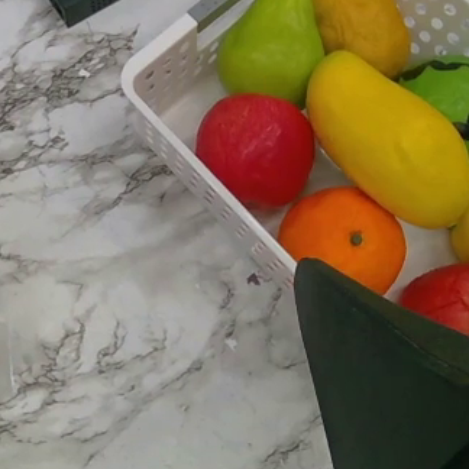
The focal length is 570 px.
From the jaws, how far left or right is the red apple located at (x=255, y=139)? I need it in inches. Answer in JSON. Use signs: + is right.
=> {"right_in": 2.7}
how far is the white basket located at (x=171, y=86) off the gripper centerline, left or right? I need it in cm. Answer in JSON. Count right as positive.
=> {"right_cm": 2.0}
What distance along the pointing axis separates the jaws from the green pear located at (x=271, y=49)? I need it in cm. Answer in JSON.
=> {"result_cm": 22.2}
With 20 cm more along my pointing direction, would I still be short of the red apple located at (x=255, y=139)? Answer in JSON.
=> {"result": false}
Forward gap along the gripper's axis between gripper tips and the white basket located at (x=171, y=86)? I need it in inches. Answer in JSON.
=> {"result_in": 9.0}
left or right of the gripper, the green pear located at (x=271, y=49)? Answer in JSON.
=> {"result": "right"}
